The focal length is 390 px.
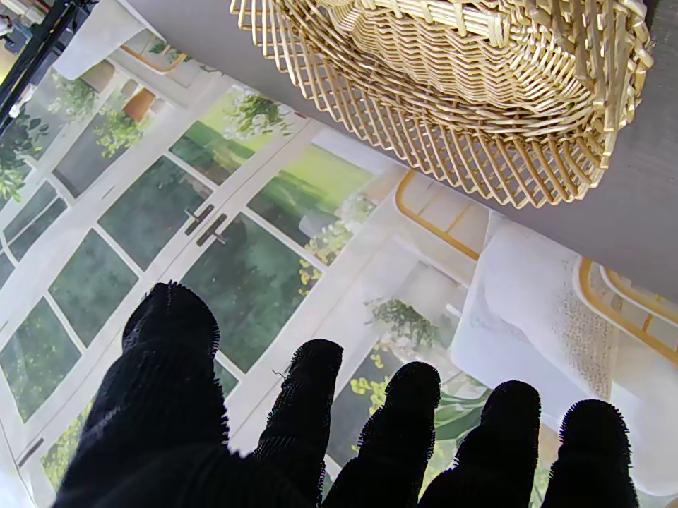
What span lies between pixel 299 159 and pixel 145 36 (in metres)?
0.67

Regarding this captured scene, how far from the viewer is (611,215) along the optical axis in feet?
1.16

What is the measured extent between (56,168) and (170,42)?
0.42m

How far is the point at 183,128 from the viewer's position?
0.87 meters

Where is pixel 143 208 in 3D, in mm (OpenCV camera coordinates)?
(-408, -94, 831)

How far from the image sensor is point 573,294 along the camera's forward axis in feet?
1.50

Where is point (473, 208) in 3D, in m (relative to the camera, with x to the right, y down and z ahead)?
(0.200, -0.067, 0.567)

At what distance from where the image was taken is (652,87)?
216 millimetres

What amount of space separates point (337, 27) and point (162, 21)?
2.256 feet

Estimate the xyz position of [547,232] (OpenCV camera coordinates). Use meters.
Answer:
(0.262, -0.027, 0.472)

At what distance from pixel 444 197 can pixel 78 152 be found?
0.91 meters

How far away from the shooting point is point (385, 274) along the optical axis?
0.58 meters

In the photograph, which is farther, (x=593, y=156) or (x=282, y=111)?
(x=282, y=111)

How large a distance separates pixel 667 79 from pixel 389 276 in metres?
0.41

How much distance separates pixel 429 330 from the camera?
0.53m

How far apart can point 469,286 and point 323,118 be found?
0.40 meters

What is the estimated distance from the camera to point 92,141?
980 millimetres

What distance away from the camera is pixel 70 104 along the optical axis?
1.08 m

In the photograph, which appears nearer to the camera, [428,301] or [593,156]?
[593,156]

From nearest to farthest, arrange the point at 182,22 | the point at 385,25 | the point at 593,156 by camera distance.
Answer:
1. the point at 593,156
2. the point at 385,25
3. the point at 182,22

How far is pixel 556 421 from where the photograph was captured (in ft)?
1.44

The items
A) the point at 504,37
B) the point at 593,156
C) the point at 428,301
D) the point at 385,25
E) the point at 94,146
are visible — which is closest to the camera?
the point at 593,156

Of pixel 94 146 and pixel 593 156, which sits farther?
pixel 94 146
